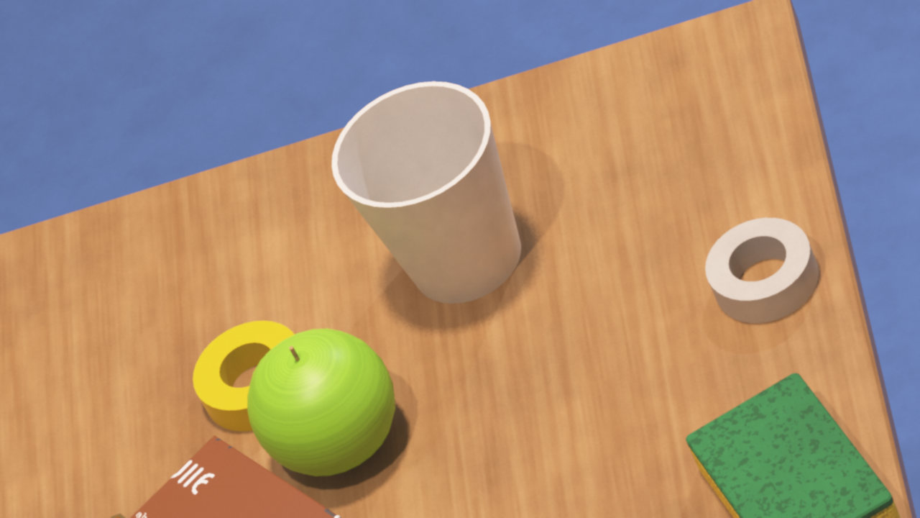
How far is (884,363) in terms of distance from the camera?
3.176 m

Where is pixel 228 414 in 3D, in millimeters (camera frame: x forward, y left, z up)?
(2108, 127, -85)

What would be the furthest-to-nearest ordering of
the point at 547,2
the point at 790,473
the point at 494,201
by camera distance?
1. the point at 547,2
2. the point at 494,201
3. the point at 790,473

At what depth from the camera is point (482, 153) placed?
2058 millimetres

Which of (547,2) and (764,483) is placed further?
(547,2)

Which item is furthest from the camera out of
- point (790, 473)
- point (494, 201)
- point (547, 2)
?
point (547, 2)

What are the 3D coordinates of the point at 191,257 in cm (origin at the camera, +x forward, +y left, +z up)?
(222.1, 15.5, 0.1)

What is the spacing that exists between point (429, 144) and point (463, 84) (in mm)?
1429

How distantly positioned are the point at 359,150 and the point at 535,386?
0.543 ft

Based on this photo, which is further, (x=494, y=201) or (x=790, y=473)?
(x=494, y=201)

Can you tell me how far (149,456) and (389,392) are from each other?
160mm

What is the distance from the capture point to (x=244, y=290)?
218.9cm

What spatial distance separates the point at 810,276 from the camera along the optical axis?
204.4 cm

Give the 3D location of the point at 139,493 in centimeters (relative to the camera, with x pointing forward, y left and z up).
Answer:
(211.2, 17.6, -12.9)

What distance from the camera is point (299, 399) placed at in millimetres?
2024

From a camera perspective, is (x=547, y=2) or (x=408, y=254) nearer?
(x=408, y=254)

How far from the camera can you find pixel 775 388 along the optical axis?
1979 millimetres

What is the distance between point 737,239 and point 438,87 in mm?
185

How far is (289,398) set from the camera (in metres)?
2.026

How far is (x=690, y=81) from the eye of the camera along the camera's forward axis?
7.166 ft

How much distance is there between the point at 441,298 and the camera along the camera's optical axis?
83.78 inches

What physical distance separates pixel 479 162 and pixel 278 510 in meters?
0.443

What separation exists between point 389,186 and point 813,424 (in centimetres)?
30.9
